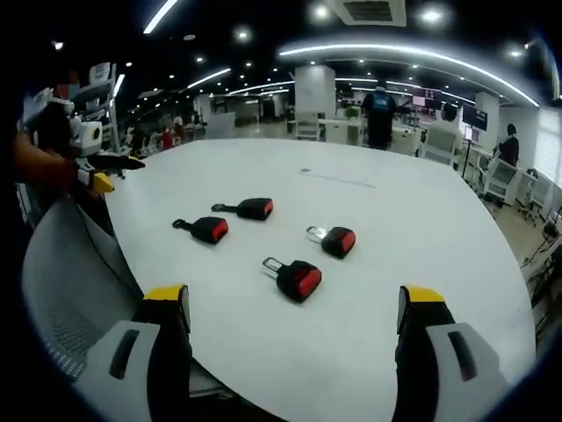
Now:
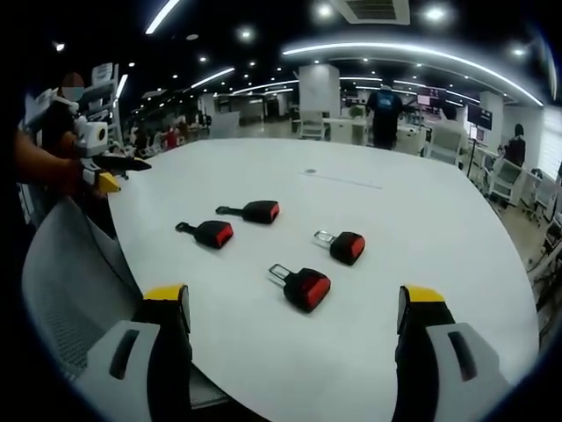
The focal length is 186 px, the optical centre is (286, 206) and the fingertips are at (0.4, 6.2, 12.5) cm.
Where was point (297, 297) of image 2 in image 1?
[290, 287]
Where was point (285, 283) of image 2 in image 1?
[278, 275]
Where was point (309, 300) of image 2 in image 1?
[301, 290]
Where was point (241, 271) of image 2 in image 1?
[236, 264]
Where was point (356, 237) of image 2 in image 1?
[347, 232]
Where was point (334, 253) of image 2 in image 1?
[325, 247]
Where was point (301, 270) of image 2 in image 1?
[293, 262]
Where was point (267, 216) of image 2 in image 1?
[261, 213]
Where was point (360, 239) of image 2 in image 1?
[350, 234]
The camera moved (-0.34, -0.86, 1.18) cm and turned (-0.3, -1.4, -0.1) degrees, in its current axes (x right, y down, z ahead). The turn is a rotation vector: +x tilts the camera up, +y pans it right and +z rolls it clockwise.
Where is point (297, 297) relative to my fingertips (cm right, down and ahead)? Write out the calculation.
Match in image 1: (290, 287)
Lens distortion: too large to triangulate
Estimated depth: about 20.7 cm
Right of the camera: about 1.3 cm
Down from the camera: about 11.0 cm
Offset = (right, down, depth) - fingertips = (1.3, 11.0, 20.7) - (0.4, 6.2, 12.5) = (0.9, 4.8, 8.2) cm
Would closing now pinch that exact spot? no
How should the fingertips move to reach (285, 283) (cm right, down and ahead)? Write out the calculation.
Match in image 1: (278, 275)
Lens distortion: small
Corrected for the turn = (278, 275) rotated by (0.3, 1.4, 0.1) degrees = (282, 274)
Shift in y = 274 - 283 = -9 px, too small to triangulate
Estimated depth: about 23.0 cm
Right of the camera: about -0.1 cm
Down from the camera: about 10.1 cm
Offset = (right, down, depth) - fingertips = (-0.1, 10.1, 23.0) - (0.4, 6.2, 12.5) = (-0.5, 3.9, 10.5) cm
Would closing now pinch that exact spot? no
